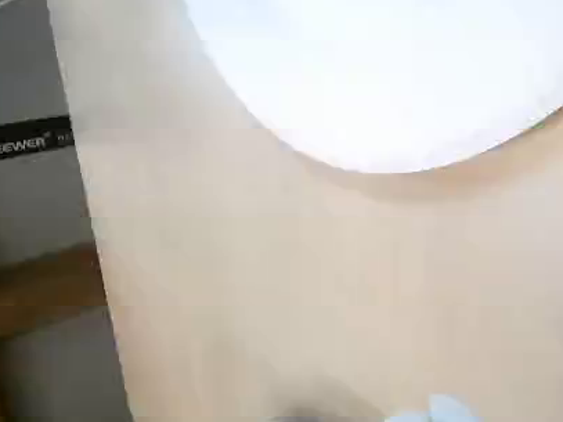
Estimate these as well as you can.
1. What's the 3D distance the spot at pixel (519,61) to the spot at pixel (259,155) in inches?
4 in
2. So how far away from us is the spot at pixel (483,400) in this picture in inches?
The camera is 5 in from the spot at pixel (483,400).
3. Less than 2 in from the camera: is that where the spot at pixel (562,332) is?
No.
